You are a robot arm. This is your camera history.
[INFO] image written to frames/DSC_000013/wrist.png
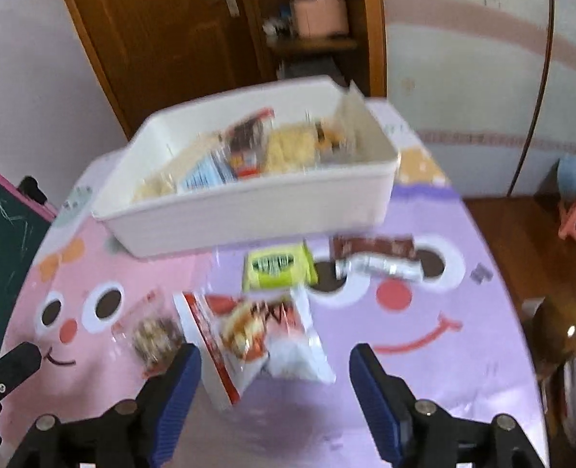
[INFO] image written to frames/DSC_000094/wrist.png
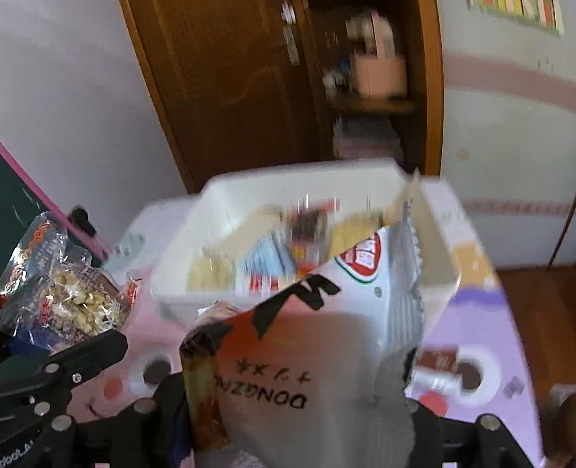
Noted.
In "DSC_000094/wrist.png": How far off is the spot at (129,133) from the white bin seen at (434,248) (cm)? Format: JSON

{"result_cm": 142.2}

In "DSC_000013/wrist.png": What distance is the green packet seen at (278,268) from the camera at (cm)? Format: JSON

{"result_cm": 26.6}

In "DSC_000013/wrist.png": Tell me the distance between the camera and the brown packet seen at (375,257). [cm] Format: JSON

{"result_cm": 25.7}

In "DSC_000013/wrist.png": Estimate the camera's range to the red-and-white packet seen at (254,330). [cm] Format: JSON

{"result_cm": 18.8}

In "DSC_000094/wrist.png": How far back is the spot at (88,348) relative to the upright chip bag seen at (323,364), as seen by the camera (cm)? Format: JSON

{"result_cm": 4.5}

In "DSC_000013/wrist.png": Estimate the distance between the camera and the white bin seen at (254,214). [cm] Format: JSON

{"result_cm": 27.2}

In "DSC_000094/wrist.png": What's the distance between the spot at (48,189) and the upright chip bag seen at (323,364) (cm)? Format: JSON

{"result_cm": 111.3}

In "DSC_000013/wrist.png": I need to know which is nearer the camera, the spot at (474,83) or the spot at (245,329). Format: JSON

{"result": "spot at (245,329)"}

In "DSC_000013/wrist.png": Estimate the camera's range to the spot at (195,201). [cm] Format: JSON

{"result_cm": 25.3}

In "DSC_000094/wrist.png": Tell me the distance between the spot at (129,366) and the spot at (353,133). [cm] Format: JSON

{"result_cm": 120.3}

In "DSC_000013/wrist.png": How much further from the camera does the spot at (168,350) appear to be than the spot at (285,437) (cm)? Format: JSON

{"result_cm": 3.3}

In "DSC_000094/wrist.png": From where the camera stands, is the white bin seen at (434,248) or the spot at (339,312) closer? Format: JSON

{"result": "spot at (339,312)"}

